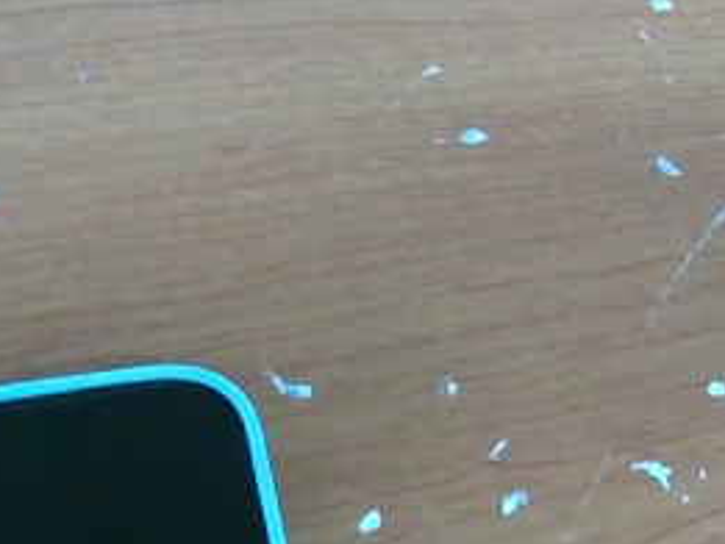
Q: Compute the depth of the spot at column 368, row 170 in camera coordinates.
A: 242 mm
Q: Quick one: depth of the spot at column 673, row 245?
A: 250 mm
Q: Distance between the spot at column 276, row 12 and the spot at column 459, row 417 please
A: 100 mm
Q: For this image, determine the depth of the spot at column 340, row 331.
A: 227 mm
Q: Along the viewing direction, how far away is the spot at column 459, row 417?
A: 225 mm
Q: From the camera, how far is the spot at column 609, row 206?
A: 251 mm
